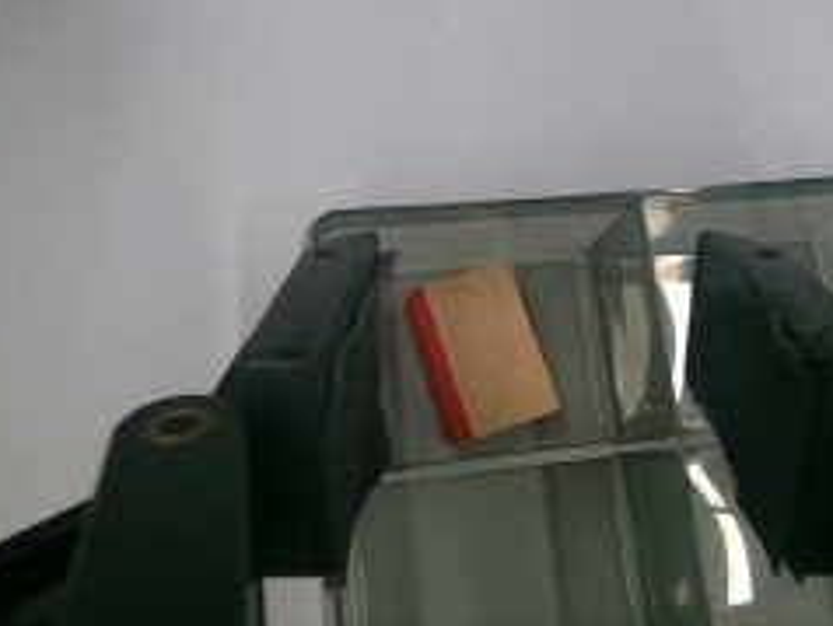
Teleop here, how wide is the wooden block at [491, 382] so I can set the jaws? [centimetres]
Roughly 2.4 centimetres.

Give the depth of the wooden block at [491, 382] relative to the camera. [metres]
Roughly 0.162 metres.

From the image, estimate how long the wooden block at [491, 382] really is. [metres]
Roughly 0.034 metres.

